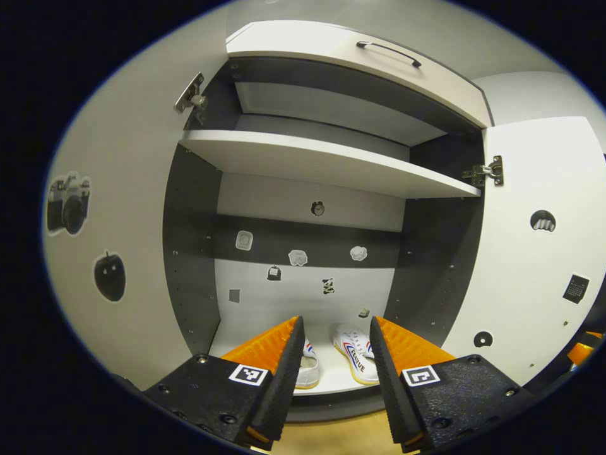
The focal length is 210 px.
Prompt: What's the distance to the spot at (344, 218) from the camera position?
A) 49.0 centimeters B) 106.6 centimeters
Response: A)

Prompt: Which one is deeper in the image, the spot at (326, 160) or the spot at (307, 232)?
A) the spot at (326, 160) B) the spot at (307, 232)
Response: B)

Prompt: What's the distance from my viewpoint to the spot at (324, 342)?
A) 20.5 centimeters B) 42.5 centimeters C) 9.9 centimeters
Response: B)

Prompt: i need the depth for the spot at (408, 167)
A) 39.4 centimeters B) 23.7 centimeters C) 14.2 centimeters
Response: B)

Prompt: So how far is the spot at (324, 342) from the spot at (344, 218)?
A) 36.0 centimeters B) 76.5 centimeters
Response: A)

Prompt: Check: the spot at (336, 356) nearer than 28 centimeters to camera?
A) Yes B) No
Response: B)

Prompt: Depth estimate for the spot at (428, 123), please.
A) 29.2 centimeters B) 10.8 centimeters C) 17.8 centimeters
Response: A)

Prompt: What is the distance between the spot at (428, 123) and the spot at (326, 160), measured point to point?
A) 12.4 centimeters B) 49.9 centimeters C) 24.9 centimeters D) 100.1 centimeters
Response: C)

